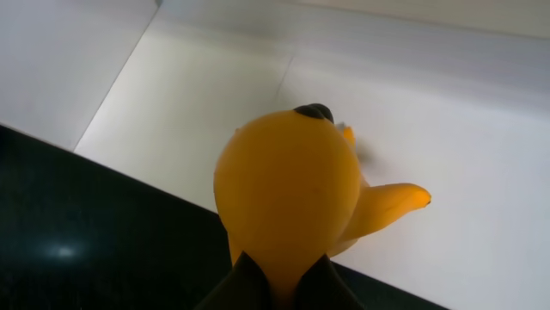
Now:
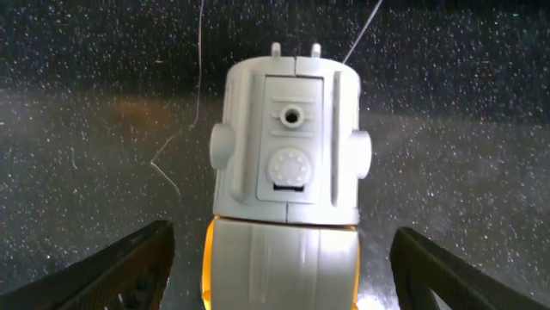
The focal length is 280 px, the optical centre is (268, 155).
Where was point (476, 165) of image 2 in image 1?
out of view
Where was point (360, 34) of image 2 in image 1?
out of view
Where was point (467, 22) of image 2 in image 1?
out of view
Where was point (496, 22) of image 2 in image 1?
out of view
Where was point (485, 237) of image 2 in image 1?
out of view
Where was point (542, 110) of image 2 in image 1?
out of view
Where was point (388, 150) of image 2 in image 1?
out of view
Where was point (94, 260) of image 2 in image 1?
on the gripper
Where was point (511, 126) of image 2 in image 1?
out of view
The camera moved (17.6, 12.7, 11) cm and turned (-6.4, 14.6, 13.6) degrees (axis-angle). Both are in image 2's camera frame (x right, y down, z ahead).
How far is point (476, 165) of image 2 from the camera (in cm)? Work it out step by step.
In image 1: out of view, so can't triangulate
Estimated depth ~ 14.6 cm
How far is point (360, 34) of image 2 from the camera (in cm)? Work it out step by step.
In image 1: out of view, so can't triangulate
Estimated depth ~ 16.4 cm
